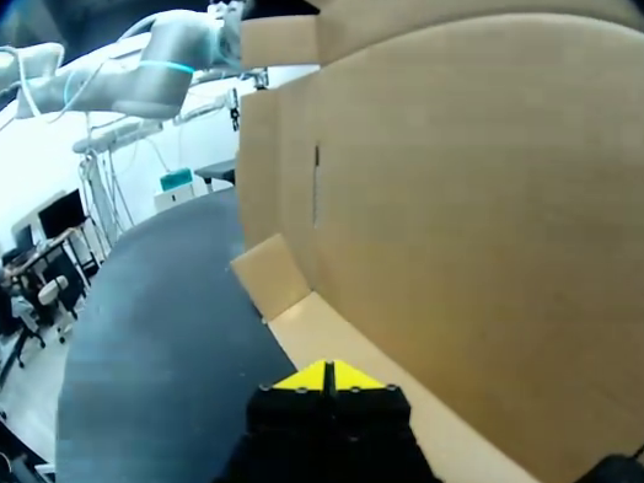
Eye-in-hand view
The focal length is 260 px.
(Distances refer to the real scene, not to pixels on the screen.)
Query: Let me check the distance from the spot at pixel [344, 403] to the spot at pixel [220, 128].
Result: 118.7in
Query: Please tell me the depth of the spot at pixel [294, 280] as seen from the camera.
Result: 7.1in
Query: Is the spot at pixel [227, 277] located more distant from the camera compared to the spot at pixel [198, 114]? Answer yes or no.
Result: no
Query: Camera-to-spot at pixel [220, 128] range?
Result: 99.5in
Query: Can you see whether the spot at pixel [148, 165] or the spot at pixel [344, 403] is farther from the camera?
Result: the spot at pixel [148, 165]
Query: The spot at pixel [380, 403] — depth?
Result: 2.7in
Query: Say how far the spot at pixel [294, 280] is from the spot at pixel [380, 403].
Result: 4.7in
